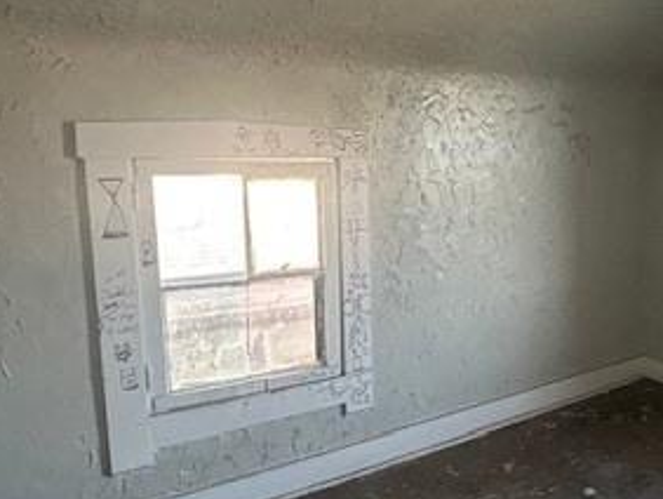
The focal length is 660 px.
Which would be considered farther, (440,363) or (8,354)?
(440,363)

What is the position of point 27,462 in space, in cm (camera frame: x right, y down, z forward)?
(-91, 67, 234)

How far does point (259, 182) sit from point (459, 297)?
106 cm

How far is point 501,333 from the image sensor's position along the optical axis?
3.13 metres

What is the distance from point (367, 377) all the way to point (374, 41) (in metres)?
1.38

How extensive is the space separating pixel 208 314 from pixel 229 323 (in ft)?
0.28

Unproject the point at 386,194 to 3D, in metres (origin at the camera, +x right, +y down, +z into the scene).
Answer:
(0.25, -0.23, 2.76)

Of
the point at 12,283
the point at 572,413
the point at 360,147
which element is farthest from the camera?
the point at 572,413

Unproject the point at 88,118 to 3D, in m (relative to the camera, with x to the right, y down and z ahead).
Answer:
(-0.72, -0.41, 2.27)

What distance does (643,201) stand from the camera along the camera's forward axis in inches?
135

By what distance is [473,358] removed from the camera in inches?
121

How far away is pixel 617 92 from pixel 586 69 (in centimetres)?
30

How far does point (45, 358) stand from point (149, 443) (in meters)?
0.45

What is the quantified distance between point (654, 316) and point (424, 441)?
1570mm

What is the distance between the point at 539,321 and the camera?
127 inches

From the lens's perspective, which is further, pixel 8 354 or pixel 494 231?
pixel 494 231

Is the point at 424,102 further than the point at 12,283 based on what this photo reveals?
Yes

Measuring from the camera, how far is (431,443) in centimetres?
299

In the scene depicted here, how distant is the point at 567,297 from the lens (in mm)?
3298

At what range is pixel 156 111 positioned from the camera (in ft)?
7.70

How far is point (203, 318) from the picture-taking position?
8.38 ft

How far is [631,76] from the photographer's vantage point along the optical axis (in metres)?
3.25

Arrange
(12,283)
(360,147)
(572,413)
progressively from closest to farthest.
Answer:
(12,283) → (360,147) → (572,413)
